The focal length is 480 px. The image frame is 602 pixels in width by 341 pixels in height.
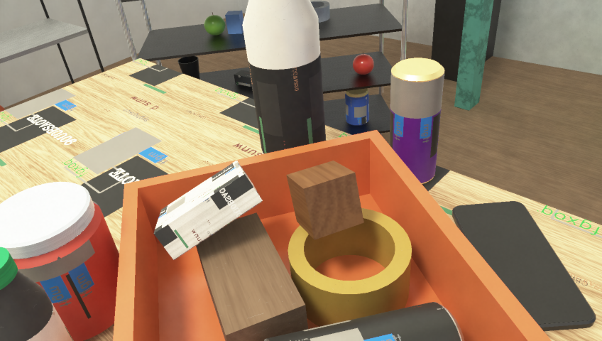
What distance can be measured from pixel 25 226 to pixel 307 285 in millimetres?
216

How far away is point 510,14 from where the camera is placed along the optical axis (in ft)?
8.432

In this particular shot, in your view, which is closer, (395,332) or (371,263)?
(395,332)

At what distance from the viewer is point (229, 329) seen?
32.6cm

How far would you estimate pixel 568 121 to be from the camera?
6.879ft

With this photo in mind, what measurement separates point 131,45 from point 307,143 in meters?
1.171

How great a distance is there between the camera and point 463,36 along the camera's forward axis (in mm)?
2091

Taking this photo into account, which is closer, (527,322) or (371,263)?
(527,322)

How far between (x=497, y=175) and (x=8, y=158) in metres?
1.640

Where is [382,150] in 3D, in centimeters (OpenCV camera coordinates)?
(8.0, -1.9, 47.0)

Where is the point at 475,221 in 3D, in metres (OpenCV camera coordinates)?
(0.173, 0.050, 0.474)

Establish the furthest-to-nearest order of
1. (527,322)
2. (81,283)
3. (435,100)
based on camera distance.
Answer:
1. (435,100)
2. (81,283)
3. (527,322)

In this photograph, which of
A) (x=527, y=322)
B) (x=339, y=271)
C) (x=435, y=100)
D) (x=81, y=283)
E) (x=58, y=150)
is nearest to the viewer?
(x=527, y=322)

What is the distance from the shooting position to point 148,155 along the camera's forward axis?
2.116 feet

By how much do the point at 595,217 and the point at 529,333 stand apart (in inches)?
61.17

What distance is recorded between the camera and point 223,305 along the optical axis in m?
0.343

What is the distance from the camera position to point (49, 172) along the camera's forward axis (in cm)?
63.1

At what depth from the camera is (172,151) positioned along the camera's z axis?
2.128 feet

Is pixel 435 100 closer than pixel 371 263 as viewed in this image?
No

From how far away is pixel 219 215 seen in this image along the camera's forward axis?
14.57 inches

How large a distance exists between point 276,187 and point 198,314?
0.148 meters

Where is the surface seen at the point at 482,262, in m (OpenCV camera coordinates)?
(0.129, 0.066, 0.341)

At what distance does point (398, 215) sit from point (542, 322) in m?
0.148
